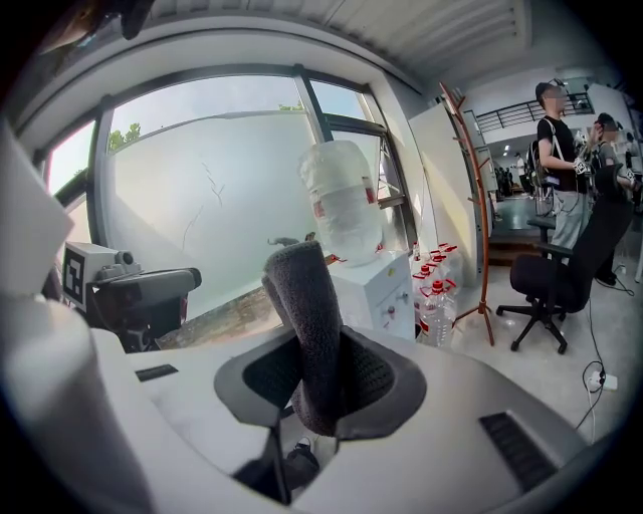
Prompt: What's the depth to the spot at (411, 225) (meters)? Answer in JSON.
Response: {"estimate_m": 1.634}

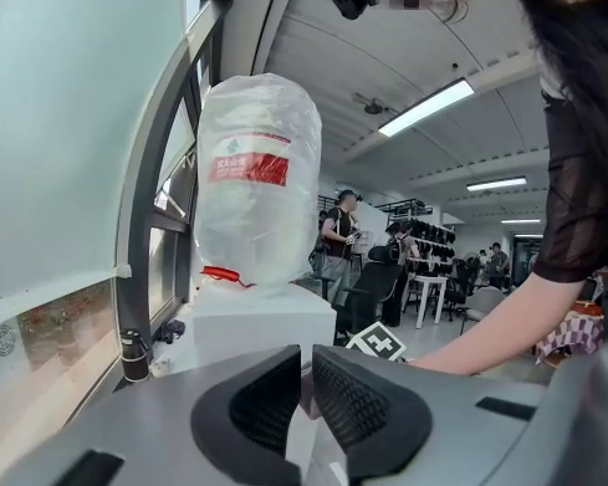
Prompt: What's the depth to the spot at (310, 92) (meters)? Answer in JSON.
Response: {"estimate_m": 1.951}

